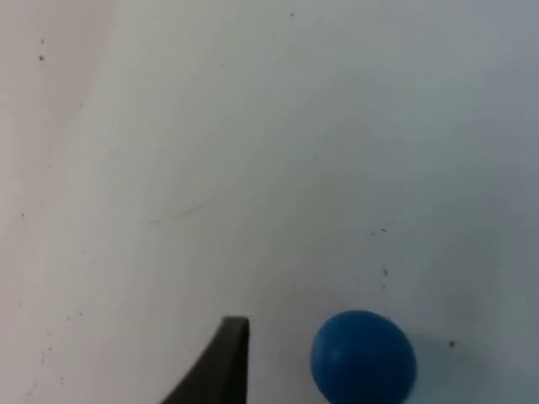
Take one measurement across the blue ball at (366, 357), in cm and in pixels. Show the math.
Real size ≈ 4.4 cm
Opposite edges: (311, 357), (414, 357)
Size in the image = 414 - 311 = 103 px
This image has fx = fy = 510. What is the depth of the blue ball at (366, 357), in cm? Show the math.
Distance from the camera = focal length * real size / size in the image = 510 * 4.4 / 103 = 21.8 cm
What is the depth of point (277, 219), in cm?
25.8
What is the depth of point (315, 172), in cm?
26.3
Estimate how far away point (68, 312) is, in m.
0.253
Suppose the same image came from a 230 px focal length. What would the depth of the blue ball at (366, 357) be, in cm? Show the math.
Distance from the camera = focal length * real size / size in the image = 230 * 4.4 / 103 = 9.8 cm
